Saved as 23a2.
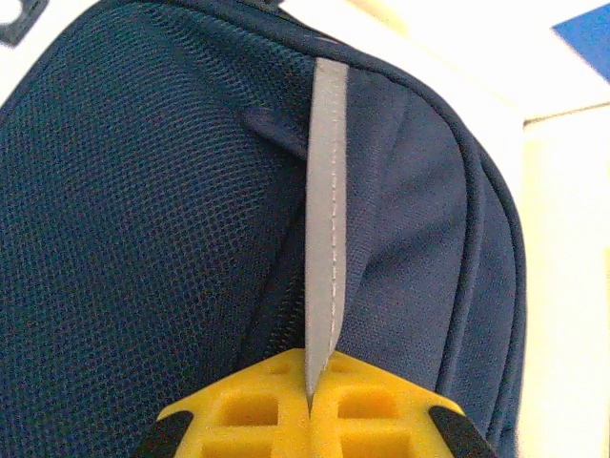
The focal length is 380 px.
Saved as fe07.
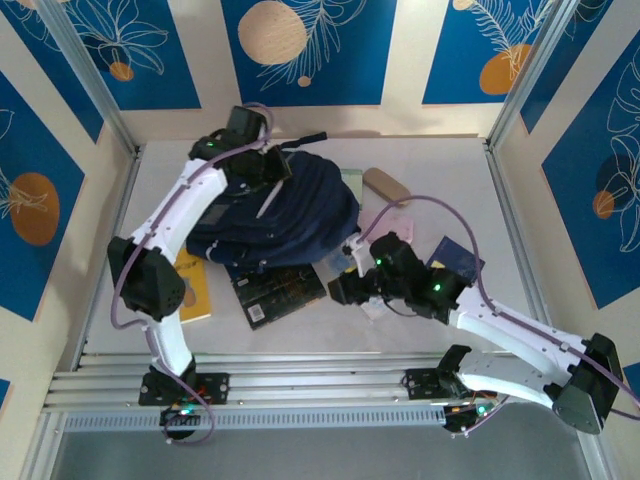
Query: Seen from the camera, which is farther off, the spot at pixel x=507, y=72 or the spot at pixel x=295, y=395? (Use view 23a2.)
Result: the spot at pixel x=507, y=72
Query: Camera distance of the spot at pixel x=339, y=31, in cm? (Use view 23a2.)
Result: 43.3 cm
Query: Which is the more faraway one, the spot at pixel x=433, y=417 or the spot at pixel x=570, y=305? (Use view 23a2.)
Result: the spot at pixel x=570, y=305
